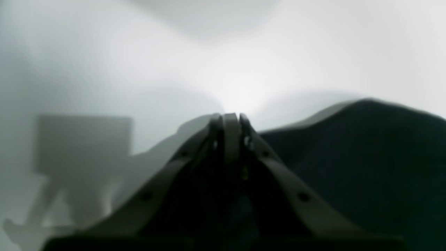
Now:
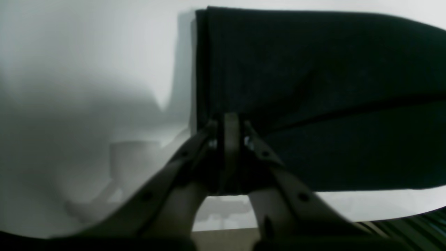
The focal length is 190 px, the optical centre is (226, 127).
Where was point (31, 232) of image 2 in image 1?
out of view
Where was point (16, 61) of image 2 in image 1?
out of view
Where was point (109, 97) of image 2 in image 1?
out of view
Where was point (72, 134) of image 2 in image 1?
out of view
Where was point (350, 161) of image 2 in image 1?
out of view
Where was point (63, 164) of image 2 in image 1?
out of view
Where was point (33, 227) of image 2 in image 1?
out of view
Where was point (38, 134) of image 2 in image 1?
out of view
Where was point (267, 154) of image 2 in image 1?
on the gripper
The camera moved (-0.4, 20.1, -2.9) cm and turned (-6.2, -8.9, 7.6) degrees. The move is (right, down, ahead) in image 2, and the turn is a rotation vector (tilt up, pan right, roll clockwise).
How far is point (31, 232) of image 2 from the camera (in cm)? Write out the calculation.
In image 1: out of view, so can't triangulate
Depth by eye ≈ 19.7 cm
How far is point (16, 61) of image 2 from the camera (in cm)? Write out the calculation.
In image 1: out of view, so can't triangulate
Depth by eye ≈ 16.3 cm
